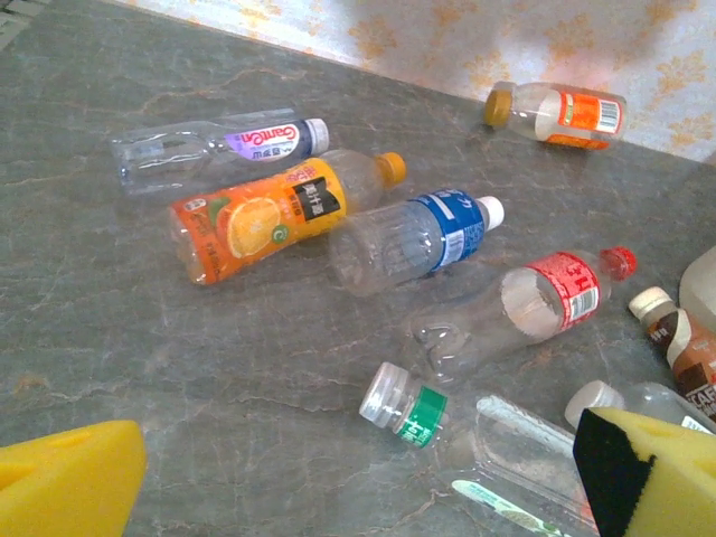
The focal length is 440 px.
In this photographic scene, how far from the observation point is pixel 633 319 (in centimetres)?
41.8

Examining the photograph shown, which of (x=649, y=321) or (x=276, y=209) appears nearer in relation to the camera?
(x=276, y=209)

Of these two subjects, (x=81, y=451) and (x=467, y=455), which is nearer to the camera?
(x=81, y=451)

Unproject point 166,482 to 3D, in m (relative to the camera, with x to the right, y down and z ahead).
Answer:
(-0.113, 0.129, 0.264)

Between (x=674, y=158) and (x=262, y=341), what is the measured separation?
605 millimetres

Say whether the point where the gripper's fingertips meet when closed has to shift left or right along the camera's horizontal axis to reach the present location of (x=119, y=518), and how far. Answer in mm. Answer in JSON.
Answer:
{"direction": "left", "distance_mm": 47}

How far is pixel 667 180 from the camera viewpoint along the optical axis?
1.834ft

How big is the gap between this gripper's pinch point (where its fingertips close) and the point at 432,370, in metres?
0.21

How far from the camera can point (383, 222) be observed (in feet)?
1.08

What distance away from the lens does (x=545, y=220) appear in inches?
18.33

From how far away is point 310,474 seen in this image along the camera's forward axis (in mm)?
284

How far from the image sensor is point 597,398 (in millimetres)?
311

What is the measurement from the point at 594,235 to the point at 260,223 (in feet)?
1.19

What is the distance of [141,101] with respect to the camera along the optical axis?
0.43 meters

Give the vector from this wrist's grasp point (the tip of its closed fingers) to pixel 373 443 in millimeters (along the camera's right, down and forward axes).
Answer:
(13, 85, 209)

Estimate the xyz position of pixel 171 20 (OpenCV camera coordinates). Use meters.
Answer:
(-0.211, -0.291, 0.510)

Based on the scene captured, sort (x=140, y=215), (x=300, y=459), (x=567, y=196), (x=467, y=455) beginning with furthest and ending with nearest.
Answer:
(x=567, y=196), (x=140, y=215), (x=300, y=459), (x=467, y=455)

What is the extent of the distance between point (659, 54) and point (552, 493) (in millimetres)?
500

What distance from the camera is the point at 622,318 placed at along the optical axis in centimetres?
41.6

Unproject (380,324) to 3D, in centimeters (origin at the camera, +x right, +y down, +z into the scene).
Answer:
(2.3, 4.5, 35.4)

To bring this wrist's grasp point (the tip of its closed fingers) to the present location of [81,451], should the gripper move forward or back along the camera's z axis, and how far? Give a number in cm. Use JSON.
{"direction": "back", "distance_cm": 1.7}

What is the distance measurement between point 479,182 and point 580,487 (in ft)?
1.02

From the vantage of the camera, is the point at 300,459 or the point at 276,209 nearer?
the point at 300,459

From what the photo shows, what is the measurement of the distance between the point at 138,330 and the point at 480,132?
426 mm

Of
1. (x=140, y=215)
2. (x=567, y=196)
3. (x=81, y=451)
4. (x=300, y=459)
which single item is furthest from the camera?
(x=567, y=196)

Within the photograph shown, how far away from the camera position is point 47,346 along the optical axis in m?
0.29

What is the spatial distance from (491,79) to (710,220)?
0.32 meters
